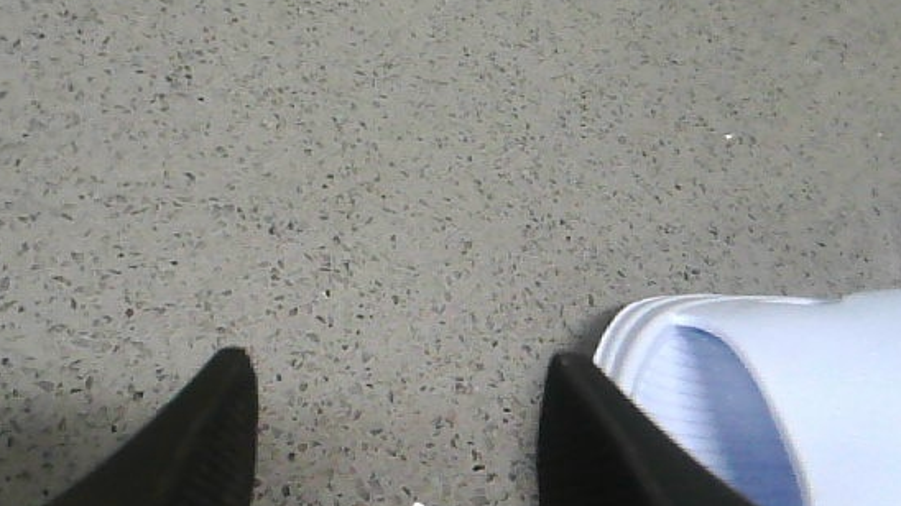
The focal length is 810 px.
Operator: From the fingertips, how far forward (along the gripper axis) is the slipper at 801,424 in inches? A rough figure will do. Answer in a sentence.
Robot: The remaining forward travel before the fingers are even with the slipper at 801,424 is 3 inches.
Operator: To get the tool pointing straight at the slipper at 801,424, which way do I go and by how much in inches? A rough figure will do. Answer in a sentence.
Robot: For the TCP to aim directly at the slipper at 801,424, the required in-plane correction is 4 inches right and 2 inches down.
